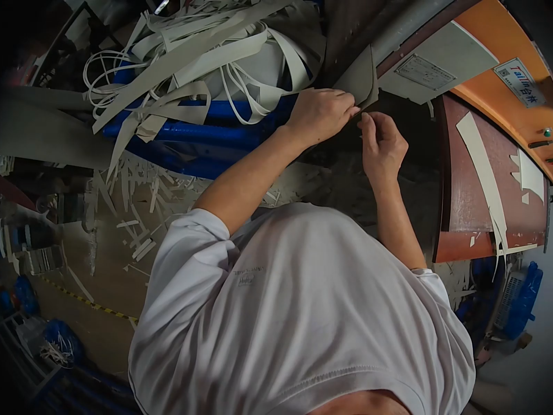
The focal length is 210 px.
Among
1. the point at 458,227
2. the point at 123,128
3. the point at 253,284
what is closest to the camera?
the point at 253,284

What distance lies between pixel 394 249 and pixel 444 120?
0.424 metres

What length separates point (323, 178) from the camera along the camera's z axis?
4.512 feet

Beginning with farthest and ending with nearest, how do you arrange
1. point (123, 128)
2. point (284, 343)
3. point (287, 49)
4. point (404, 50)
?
point (123, 128) > point (287, 49) > point (404, 50) > point (284, 343)

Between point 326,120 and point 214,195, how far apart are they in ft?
0.648

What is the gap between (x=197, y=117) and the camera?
40.6 cm

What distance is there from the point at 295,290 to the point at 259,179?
0.572 ft

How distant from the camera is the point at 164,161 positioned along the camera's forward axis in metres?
0.850

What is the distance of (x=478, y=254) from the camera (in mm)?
451

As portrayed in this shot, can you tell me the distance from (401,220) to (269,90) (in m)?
0.362

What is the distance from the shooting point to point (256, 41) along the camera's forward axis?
0.280 meters

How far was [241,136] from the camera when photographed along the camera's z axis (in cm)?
40.7

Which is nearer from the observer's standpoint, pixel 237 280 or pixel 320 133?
pixel 237 280

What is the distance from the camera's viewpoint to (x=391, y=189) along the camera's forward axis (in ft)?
1.012

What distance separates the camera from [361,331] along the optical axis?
14.8cm

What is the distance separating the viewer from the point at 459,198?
410 millimetres

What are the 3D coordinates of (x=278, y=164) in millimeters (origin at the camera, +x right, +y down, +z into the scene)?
(2, -64, 311)

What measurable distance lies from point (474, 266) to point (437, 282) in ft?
6.938

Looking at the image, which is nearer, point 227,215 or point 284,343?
point 284,343

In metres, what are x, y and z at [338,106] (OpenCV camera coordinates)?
(0.086, -0.146, 0.271)

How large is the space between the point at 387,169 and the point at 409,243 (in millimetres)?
143

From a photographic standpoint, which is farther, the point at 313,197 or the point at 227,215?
the point at 313,197

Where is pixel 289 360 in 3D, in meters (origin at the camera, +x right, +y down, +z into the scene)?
(0.007, 0.115, 0.130)
